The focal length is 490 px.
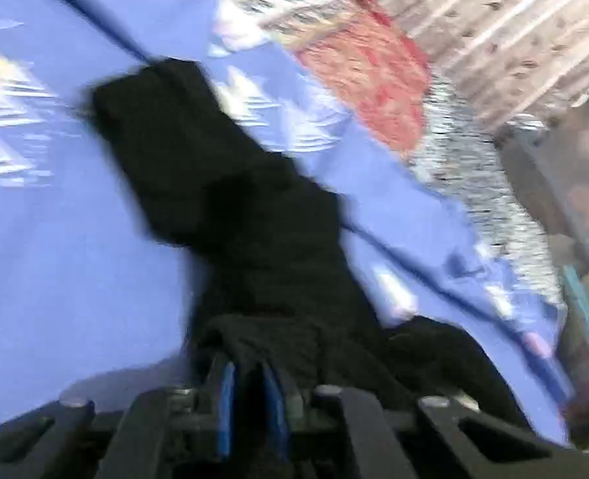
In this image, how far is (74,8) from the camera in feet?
1.367

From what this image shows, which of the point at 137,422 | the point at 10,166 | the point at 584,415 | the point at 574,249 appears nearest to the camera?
the point at 137,422

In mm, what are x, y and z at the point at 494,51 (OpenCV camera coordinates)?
(632, -582, 1355)

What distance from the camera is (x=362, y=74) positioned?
26.55 inches

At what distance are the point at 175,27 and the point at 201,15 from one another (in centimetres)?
4.4

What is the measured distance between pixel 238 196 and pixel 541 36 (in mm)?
1390

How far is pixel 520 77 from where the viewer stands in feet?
4.584

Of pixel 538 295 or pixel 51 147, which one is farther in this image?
pixel 538 295

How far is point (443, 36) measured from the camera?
133.8 cm

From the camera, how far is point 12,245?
23.7 cm

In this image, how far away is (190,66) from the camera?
43.8cm

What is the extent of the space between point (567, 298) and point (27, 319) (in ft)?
3.580

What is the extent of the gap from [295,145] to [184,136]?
20.8cm

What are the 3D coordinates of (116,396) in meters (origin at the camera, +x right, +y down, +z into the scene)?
(-0.095, 0.085, 0.241)

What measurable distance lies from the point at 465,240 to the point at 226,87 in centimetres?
44.2

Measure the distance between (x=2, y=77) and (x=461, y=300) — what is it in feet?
2.219

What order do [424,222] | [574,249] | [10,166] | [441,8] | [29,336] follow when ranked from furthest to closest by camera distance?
1. [441,8]
2. [574,249]
3. [424,222]
4. [10,166]
5. [29,336]

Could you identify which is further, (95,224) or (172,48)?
(172,48)

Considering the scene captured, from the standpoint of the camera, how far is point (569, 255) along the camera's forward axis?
1.082 metres

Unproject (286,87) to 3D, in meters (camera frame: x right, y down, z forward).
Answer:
(-0.007, -0.183, 0.569)

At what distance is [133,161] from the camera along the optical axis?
0.342 metres

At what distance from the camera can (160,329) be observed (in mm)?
293
